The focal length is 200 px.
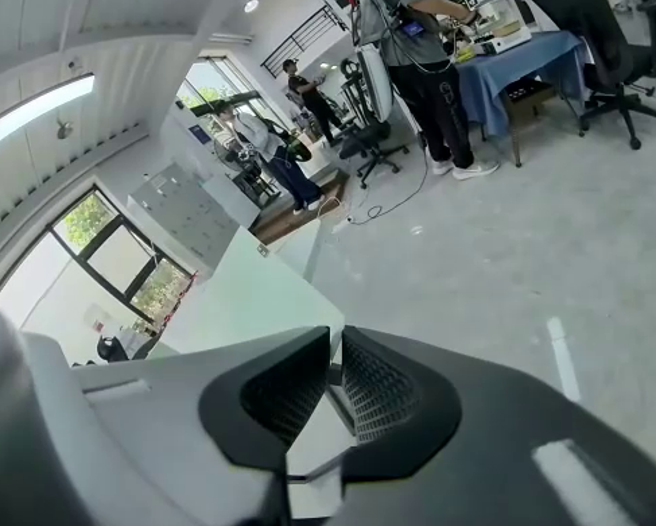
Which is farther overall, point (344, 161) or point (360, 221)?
point (344, 161)

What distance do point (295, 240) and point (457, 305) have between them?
831mm

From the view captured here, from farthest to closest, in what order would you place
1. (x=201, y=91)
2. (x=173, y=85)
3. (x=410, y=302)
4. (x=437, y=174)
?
1. (x=201, y=91)
2. (x=173, y=85)
3. (x=437, y=174)
4. (x=410, y=302)

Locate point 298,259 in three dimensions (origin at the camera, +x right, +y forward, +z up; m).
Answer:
(-0.042, 0.289, 0.004)

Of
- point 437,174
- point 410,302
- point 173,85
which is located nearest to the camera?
point 410,302

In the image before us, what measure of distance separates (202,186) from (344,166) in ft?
7.216

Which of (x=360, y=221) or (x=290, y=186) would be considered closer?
(x=360, y=221)

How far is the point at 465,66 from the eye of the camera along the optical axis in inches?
27.05

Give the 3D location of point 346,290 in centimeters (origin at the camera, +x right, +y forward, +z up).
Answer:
(12.3, 135.1, -18.3)

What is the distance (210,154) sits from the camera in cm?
336.0

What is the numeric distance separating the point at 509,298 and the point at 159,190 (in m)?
3.560

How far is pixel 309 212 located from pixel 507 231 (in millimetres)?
2005

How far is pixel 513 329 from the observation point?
0.609 metres

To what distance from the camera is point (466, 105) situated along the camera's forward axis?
92.9cm

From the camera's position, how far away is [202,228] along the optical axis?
8.725 ft

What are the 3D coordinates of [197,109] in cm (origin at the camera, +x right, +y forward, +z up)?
(-305.0, 340.3, 334.1)

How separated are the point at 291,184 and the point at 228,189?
5.191 feet

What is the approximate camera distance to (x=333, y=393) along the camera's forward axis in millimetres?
904

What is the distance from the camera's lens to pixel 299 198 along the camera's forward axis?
7.846 feet

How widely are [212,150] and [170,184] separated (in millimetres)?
1567

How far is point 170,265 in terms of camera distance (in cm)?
280.3

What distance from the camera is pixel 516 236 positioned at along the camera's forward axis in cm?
76.0

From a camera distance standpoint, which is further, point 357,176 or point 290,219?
point 290,219
